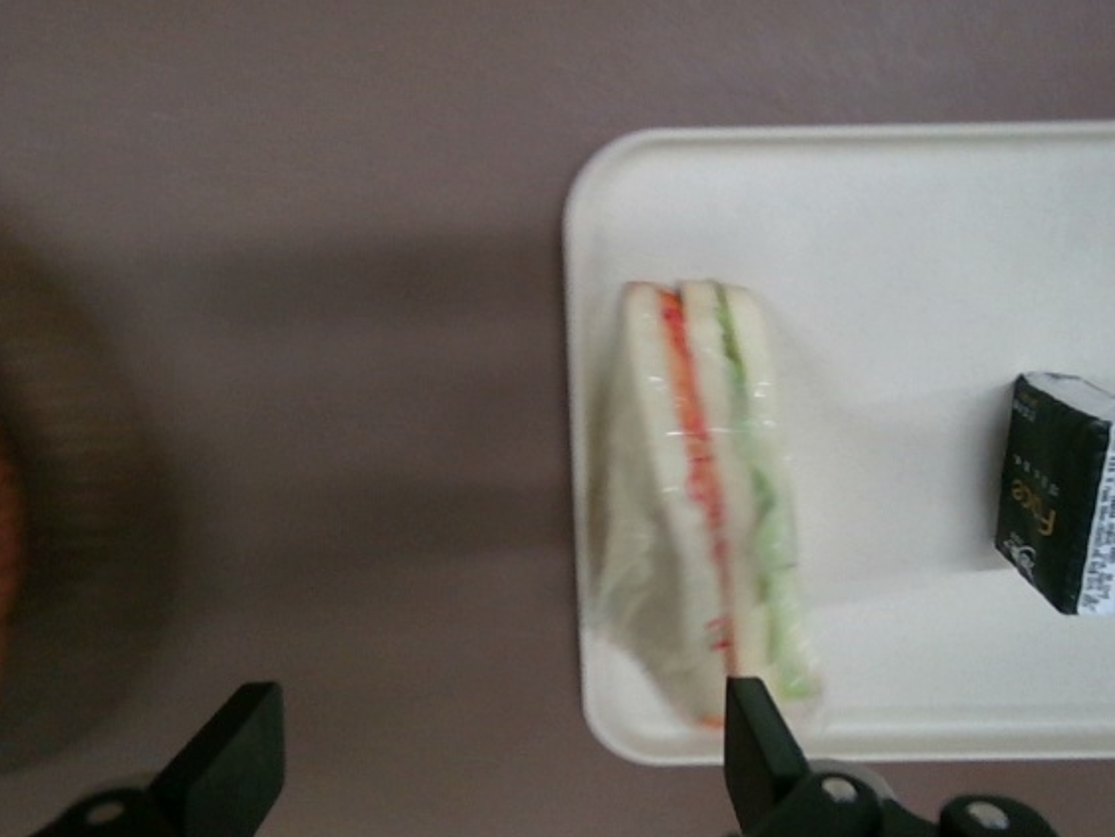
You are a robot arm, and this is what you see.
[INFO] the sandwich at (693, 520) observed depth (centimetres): 24.6
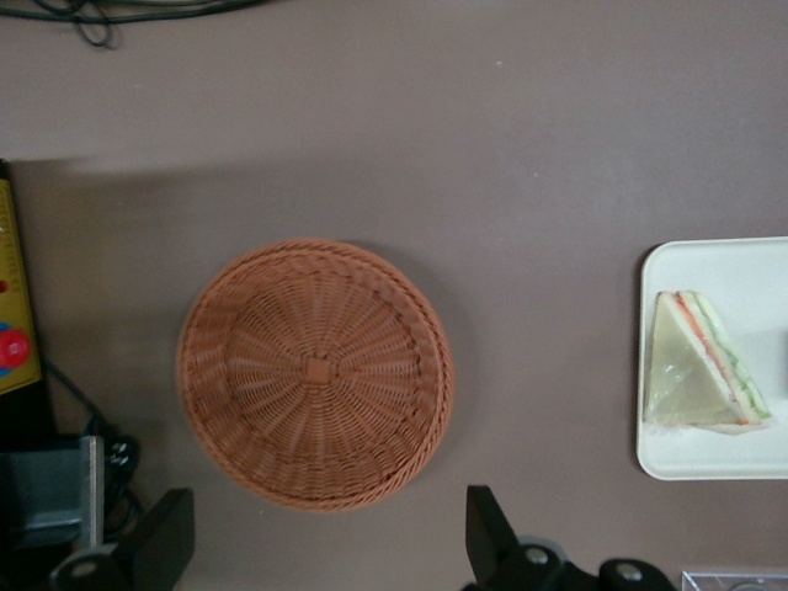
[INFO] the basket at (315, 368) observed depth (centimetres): 53.1
